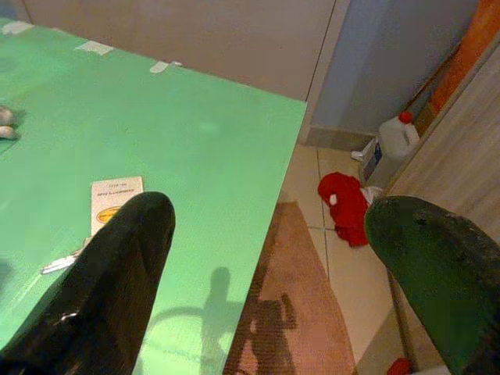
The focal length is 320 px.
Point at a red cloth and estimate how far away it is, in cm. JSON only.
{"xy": [348, 212], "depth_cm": 94.2}
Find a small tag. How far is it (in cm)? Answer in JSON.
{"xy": [112, 194], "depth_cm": 32.3}
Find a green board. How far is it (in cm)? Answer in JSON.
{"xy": [208, 141], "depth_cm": 39.9}
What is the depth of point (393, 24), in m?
0.839
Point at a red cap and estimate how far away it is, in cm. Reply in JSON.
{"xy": [405, 117], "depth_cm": 90.5}
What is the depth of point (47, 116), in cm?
39.2
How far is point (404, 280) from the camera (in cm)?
8.6
